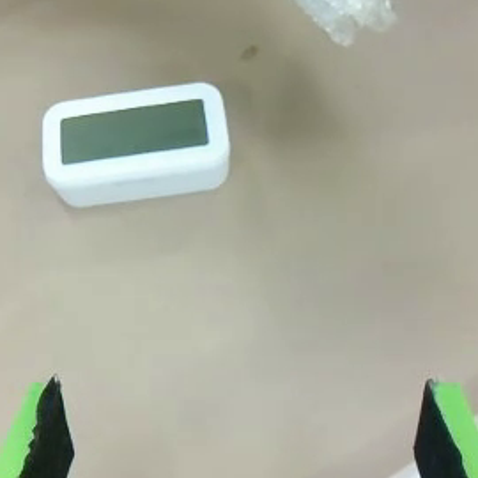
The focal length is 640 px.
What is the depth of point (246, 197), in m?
0.435
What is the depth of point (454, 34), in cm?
46.6
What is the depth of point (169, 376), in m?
0.394
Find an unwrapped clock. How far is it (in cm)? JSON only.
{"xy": [135, 146], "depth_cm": 41.7}
